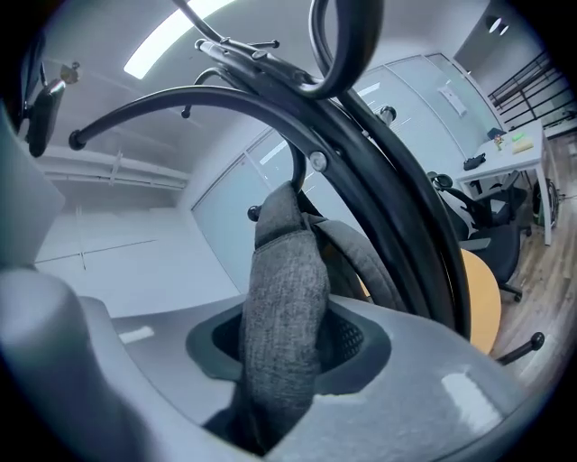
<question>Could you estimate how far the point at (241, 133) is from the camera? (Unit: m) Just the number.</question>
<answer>1.40</answer>
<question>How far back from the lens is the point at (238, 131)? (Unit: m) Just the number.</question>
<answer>1.41</answer>
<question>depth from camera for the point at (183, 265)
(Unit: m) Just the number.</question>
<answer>1.30</answer>
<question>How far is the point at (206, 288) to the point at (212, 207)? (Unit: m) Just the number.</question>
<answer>0.96</answer>
